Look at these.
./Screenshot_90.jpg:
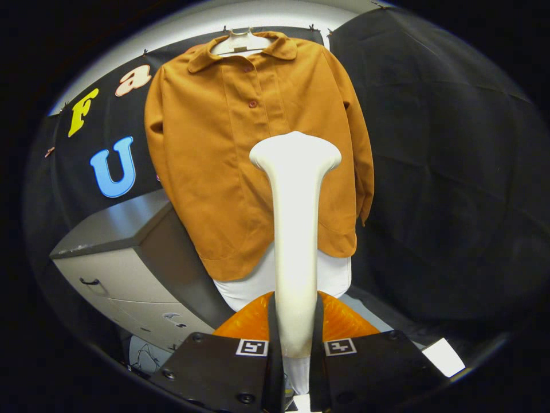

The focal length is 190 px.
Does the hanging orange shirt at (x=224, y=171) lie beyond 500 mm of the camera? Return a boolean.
false
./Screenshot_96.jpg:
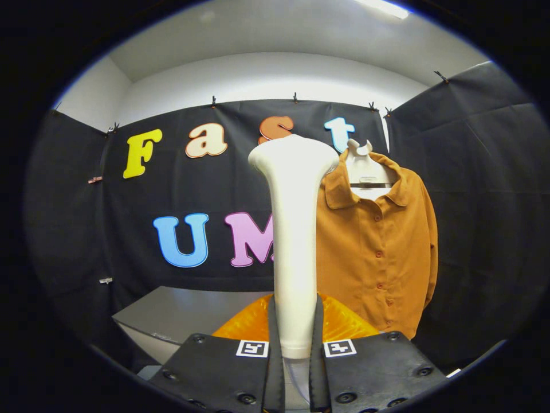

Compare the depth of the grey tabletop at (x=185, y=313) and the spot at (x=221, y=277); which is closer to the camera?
the grey tabletop at (x=185, y=313)
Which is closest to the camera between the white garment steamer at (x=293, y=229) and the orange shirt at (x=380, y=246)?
the white garment steamer
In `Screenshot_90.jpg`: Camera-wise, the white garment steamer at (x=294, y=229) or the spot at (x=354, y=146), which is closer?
the white garment steamer at (x=294, y=229)
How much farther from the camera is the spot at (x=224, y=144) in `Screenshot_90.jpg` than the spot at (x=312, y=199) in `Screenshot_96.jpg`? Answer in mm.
188 mm
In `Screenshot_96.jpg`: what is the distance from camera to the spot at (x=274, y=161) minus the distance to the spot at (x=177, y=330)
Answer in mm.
about -172 mm
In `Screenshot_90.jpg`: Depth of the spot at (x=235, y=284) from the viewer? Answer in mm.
about 408 mm
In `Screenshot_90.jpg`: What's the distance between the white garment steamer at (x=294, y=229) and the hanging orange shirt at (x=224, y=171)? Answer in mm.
about 251 mm
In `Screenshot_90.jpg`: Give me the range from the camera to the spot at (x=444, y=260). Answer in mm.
about 452 mm
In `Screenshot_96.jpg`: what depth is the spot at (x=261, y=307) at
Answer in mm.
about 106 mm
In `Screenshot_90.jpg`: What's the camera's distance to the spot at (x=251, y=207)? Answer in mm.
about 351 mm
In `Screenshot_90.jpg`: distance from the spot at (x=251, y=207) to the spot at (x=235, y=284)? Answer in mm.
about 222 mm
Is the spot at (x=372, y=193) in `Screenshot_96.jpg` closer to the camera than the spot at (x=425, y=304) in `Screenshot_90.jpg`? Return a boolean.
true
